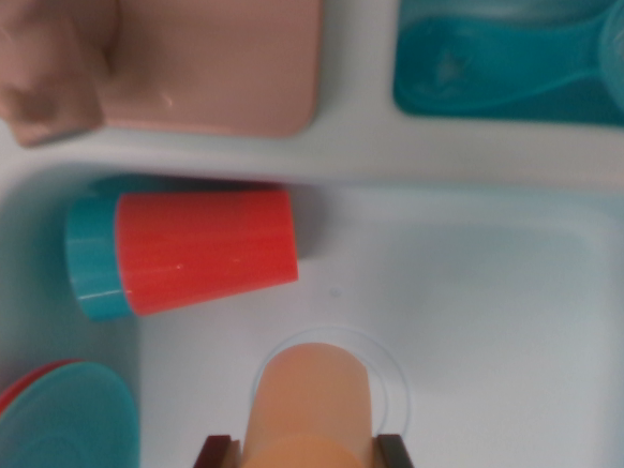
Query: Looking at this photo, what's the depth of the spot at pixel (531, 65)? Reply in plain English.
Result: Looking through the camera, the spot at pixel (531, 65) is about 0.189 metres away.
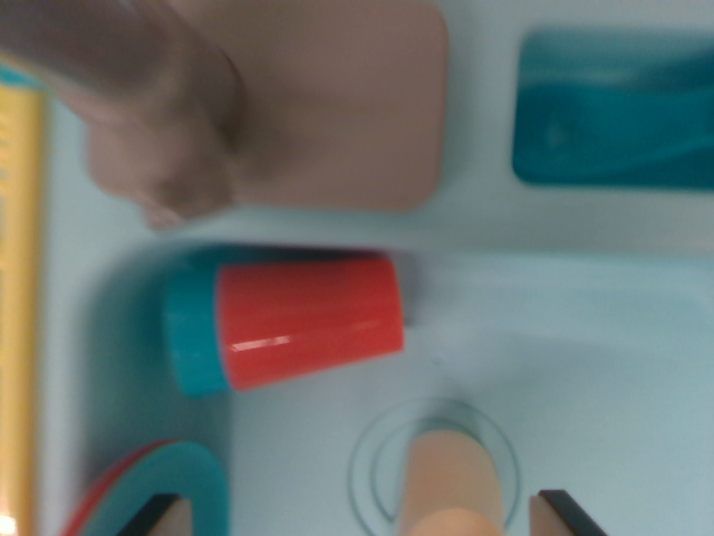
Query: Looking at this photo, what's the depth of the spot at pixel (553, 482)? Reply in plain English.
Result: Looking through the camera, the spot at pixel (553, 482) is about 0.242 metres away.
